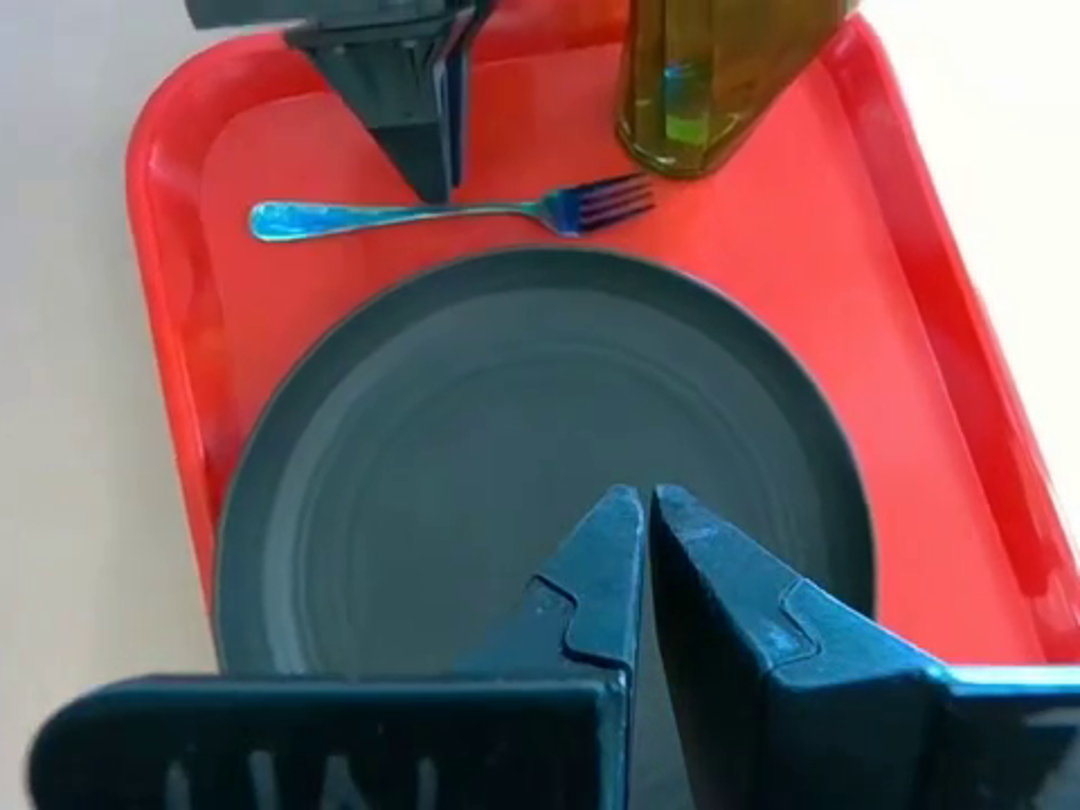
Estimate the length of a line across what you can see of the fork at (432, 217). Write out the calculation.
True size: about 19.1 cm
Edge pixels: (253, 231), (652, 201)
Size in the image = sqrt((652 - 253)^2 + (231 - 201)^2) = 400 px
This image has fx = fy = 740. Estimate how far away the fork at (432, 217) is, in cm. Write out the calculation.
Depth = focal length * true size / size in the image = 740 * 19.1 / 400 = 35.3 cm
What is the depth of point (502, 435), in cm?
33.4
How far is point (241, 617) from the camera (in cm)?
29.1
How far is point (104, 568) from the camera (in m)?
0.30
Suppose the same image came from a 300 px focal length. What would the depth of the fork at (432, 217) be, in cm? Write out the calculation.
Depth = focal length * true size / size in the image = 300 * 19.1 / 400 = 14.3 cm
